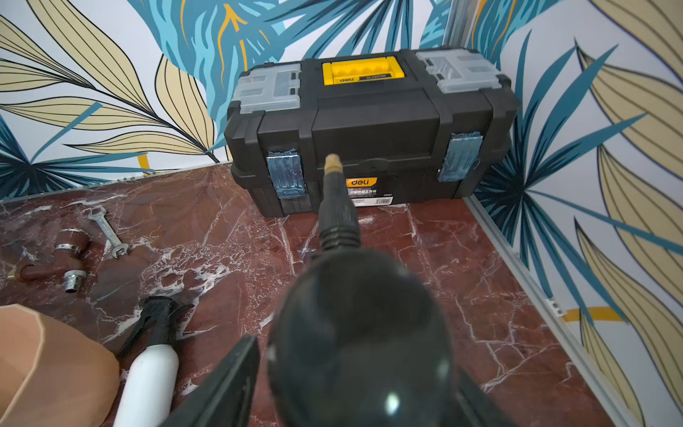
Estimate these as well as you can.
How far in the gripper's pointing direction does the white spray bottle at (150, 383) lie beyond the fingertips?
0.091 m forward.
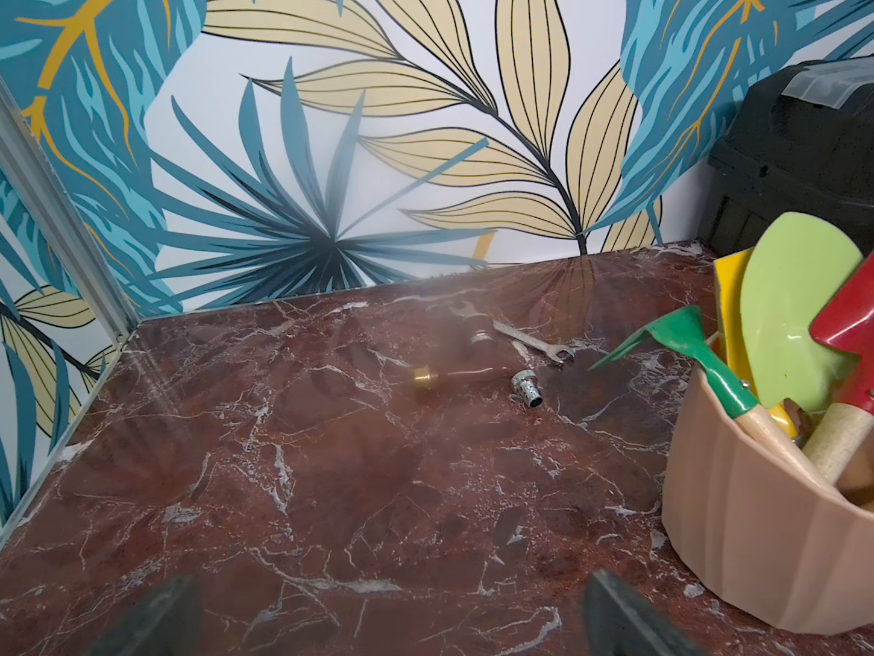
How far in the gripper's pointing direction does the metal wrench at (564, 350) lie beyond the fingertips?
0.309 m forward.
